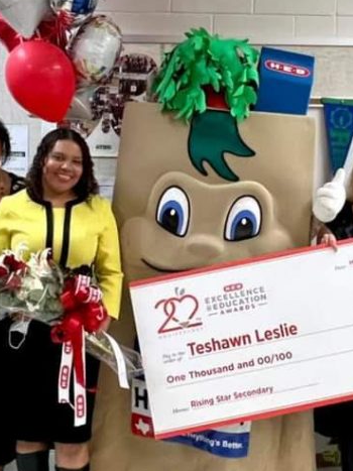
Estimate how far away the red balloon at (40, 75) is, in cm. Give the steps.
Edges: (42, 39), (42, 120)
Physical size ≈ 26.6 cm
Apparent size = 120 - 39 = 81 px
Focal length ≈ 630 px
Distance = focal length × physical size / apparent size = 630 × 26.6 / 81 = 206.9 cm
